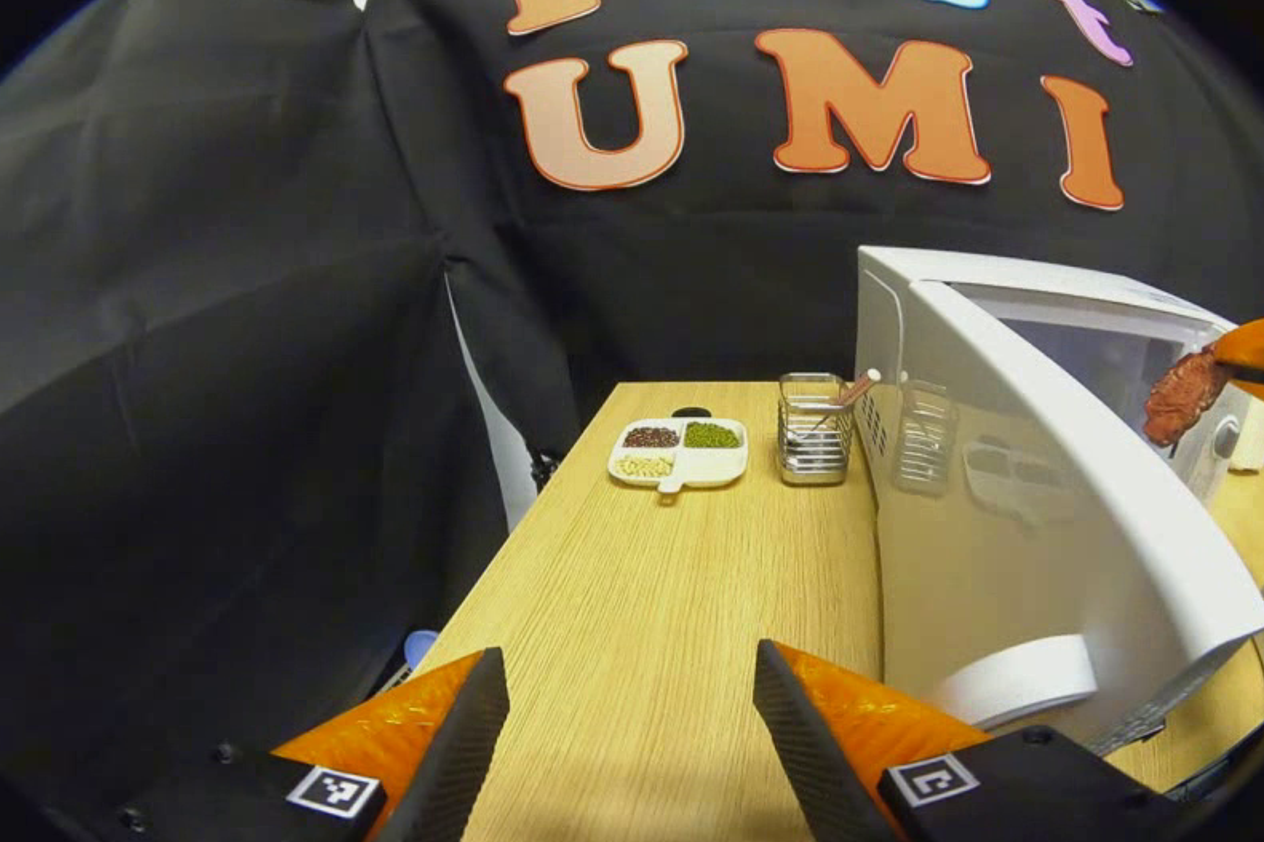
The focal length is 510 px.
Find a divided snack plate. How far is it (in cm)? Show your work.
Pixel: (702, 465)
Endpoints: (611, 455), (747, 455)
Apparent span = 747 - 611 = 136 px
Physical span ≈ 16.3 cm
Distance = focal length * physical span / apparent span = 510 * 16.3 / 136 = 61.1 cm
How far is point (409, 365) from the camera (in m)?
0.845
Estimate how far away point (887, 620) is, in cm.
30.9
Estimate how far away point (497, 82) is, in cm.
69.1
